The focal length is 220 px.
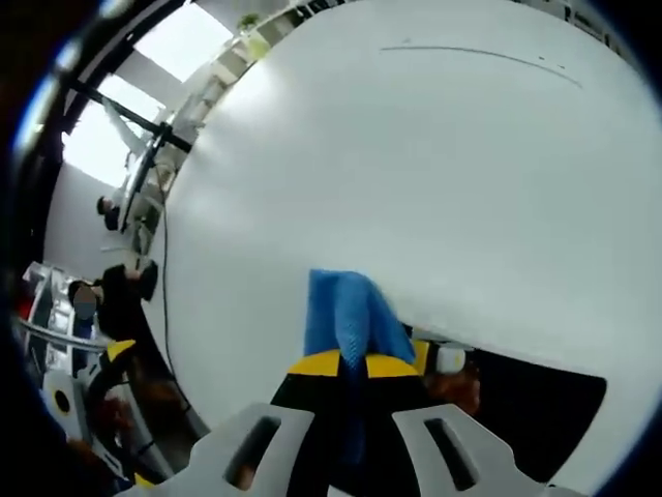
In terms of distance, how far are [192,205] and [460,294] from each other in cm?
39.1

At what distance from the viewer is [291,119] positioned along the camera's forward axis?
23.7cm

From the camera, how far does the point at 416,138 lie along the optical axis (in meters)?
0.156

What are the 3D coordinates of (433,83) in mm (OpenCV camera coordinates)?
(96, -177, 161)

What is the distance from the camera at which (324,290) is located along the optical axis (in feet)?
0.412

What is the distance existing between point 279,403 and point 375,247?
11.4 centimetres

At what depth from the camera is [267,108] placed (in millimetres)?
279

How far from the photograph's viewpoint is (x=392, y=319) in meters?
0.116

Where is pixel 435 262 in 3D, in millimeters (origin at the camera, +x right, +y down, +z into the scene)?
(60, 6, 130)

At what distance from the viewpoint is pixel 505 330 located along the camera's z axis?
100mm

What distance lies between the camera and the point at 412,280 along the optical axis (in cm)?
13.4

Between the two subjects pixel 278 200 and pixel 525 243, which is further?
pixel 278 200

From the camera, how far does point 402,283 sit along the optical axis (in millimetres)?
136

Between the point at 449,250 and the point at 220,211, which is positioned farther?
the point at 220,211

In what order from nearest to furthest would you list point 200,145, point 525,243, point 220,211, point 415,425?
point 415,425
point 525,243
point 220,211
point 200,145

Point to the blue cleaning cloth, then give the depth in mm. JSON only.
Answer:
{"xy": [350, 315], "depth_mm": 113}

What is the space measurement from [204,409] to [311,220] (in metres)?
0.290

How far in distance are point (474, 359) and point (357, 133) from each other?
0.204m
